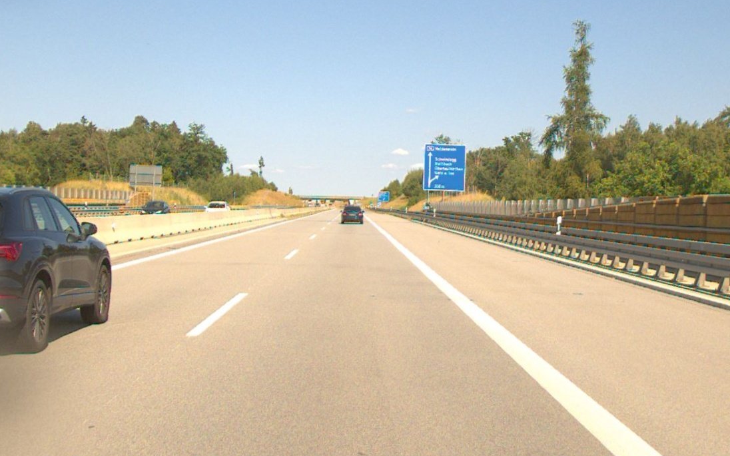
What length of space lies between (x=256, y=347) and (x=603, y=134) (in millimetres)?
54509

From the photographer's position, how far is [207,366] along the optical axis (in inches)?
397

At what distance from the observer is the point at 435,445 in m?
6.83

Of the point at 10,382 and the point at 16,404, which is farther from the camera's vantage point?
the point at 10,382

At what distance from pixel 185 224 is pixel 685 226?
27.5 meters

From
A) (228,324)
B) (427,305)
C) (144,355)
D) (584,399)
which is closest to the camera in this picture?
(584,399)

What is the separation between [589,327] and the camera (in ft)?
44.7

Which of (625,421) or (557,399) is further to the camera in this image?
(557,399)

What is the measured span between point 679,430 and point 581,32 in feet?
199

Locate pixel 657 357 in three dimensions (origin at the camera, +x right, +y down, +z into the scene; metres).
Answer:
(2.98, 1.25, 10.94)

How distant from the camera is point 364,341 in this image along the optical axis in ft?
39.5

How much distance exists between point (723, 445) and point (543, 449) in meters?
1.18

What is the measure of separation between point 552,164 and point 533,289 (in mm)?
47385

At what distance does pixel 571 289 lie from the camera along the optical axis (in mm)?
19546

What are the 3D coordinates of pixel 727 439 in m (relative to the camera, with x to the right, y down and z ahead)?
(2.39, 1.33, 7.11)

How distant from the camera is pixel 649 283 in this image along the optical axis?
21.3m

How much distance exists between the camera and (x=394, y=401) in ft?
27.3

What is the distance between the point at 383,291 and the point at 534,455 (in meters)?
12.5

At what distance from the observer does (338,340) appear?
12.0 m

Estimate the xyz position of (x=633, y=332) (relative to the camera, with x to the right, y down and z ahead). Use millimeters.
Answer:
(3257, 1207, 13026)

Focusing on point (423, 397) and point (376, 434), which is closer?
point (376, 434)

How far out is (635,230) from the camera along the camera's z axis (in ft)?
97.8

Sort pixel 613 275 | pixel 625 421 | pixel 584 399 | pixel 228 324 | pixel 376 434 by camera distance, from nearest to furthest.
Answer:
pixel 376 434, pixel 625 421, pixel 584 399, pixel 228 324, pixel 613 275
